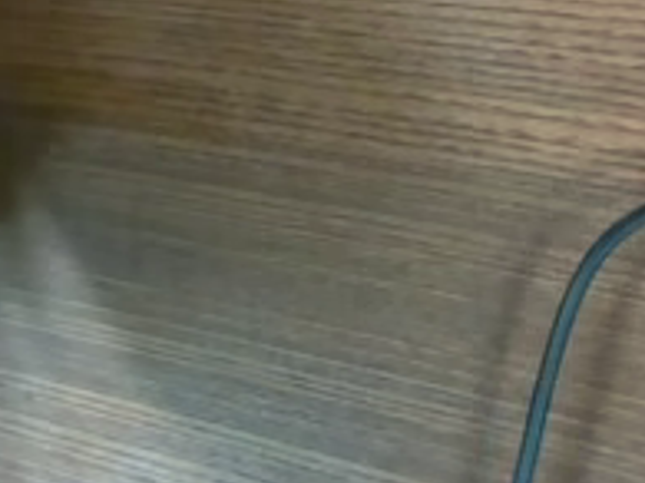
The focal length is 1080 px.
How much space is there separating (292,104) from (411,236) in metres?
0.045

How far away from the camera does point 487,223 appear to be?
260 millimetres

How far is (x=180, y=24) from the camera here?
0.278 m

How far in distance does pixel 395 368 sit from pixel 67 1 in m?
0.132

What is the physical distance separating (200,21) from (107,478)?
0.430 ft

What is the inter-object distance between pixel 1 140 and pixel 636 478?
0.620 ft

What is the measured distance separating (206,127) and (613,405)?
0.120 metres

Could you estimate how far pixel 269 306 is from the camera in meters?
0.282

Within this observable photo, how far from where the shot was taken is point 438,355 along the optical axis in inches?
10.61

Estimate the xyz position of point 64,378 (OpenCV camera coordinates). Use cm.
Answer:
(-7.4, 3.9, 30.8)

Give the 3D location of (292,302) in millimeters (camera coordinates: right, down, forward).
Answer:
(-8, 15, 280)

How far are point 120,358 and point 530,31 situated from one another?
0.142 meters

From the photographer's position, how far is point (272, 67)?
0.271m

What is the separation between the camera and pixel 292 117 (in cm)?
27.2

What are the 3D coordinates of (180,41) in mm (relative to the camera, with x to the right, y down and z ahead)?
(-38, -53, 279)

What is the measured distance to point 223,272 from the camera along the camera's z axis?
0.936 ft

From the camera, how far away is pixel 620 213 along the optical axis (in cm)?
24.9

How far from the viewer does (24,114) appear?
0.979 feet
